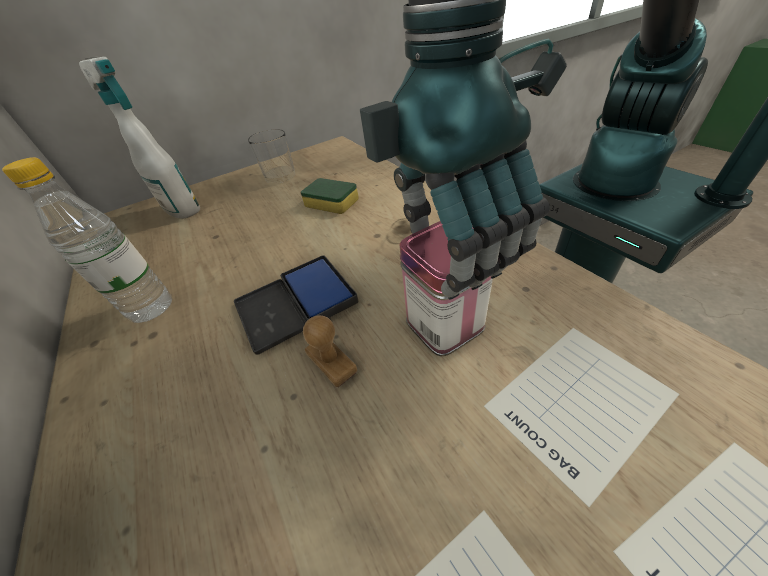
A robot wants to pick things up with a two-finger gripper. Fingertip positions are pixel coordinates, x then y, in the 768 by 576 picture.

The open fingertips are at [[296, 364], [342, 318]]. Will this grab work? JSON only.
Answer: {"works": true}

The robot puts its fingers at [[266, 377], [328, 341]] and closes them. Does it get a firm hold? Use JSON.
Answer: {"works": false, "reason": "finger_hits_object"}

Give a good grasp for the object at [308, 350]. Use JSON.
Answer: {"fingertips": [[301, 356], [342, 326]]}

